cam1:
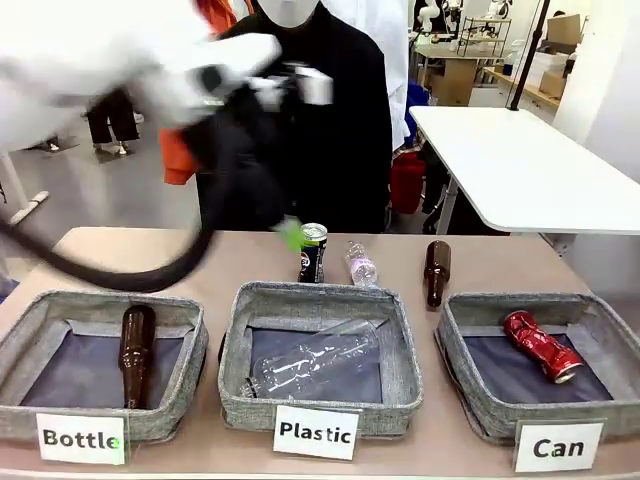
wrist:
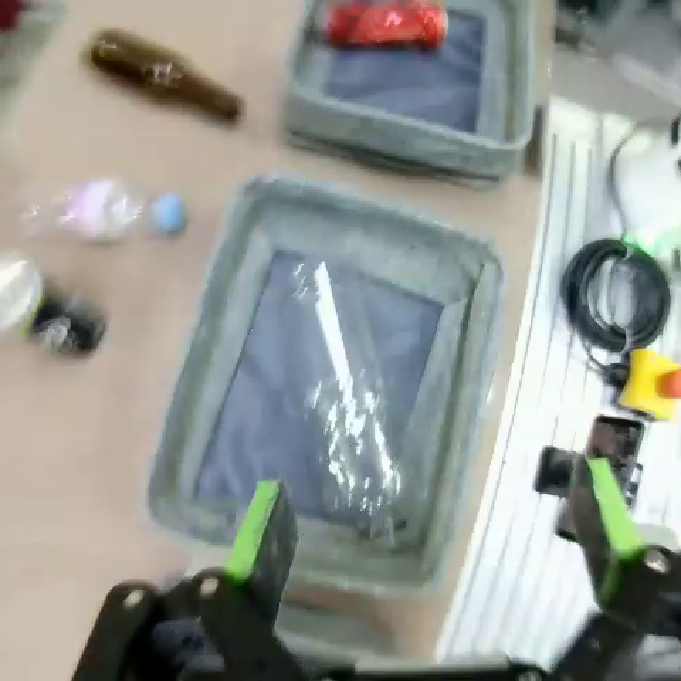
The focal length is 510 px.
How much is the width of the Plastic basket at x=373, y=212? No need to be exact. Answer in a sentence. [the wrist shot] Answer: That'd be about 9 inches.
